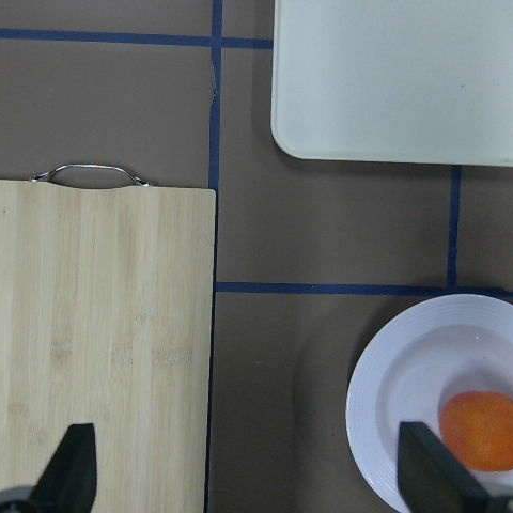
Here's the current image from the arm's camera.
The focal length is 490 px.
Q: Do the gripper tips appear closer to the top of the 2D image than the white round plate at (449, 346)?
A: No
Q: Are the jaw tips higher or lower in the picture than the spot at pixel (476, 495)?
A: Higher
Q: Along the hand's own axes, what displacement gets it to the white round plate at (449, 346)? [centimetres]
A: Right 22.8 cm, down 6.3 cm and forward 31.8 cm
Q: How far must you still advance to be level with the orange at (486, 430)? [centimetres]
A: About 25.9 cm
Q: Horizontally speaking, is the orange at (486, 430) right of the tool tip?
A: Yes
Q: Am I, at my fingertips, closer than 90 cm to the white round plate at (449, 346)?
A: Yes
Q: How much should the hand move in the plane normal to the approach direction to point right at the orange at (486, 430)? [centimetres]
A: Right 23.5 cm and down 12.1 cm
